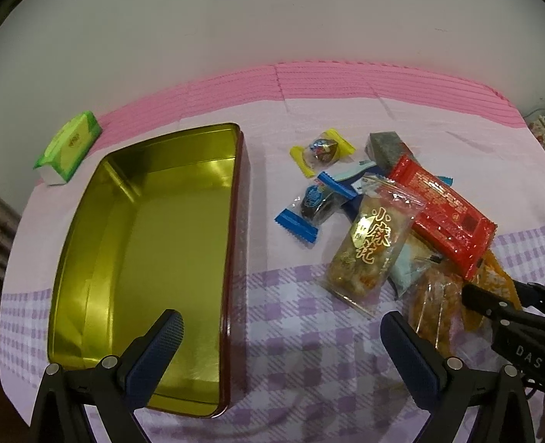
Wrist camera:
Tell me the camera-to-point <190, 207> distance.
~22.7 cm.
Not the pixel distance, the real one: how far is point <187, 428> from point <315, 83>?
~47.5 cm.
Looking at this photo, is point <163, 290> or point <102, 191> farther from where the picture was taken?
Point <102, 191>.
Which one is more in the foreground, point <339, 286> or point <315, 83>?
Point <339, 286>.
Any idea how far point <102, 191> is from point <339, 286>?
~25.8 cm.
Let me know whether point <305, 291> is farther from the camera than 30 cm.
No.
